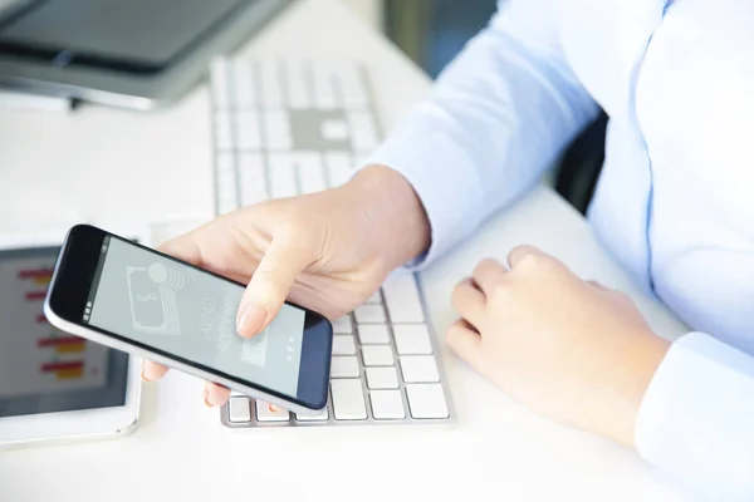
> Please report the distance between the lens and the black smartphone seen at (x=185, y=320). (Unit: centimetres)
I'd say 63.4 centimetres.
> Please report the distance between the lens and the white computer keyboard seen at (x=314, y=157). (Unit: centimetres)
I'd say 81.5 centimetres.
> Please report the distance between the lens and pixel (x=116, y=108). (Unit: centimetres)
I'd say 85.4 centimetres.
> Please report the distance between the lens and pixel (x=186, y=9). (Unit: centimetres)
I'd say 94.7 centimetres.
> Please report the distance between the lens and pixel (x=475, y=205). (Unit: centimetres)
I'd say 76.8 centimetres.
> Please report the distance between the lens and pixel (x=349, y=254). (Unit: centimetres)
I'd say 70.0 centimetres.
